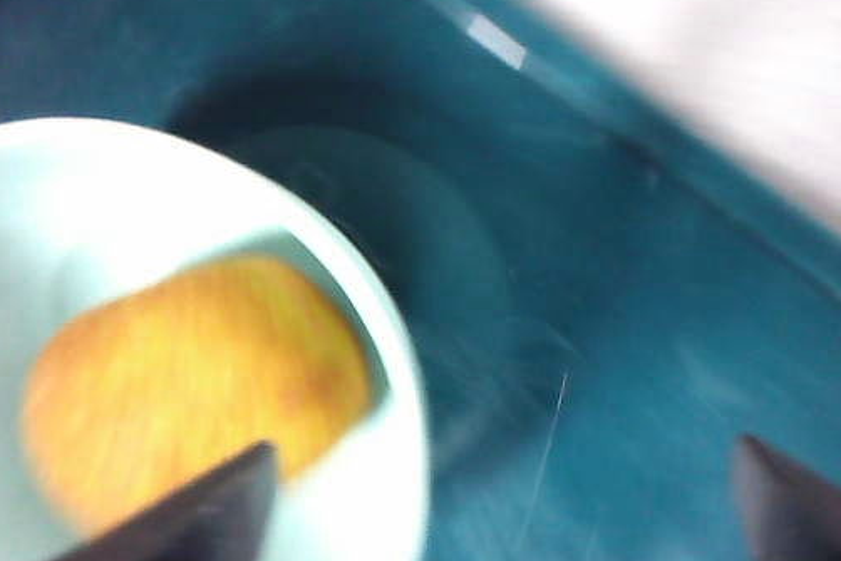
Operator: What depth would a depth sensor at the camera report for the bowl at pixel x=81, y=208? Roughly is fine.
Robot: About 16 cm from the camera.
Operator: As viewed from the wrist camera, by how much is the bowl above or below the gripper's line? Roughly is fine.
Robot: Offset is 3 cm up.
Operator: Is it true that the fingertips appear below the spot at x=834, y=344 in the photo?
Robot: Yes.
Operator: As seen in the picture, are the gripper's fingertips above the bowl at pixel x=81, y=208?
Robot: No.
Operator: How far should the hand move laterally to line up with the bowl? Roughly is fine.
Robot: Something like 9 cm left.
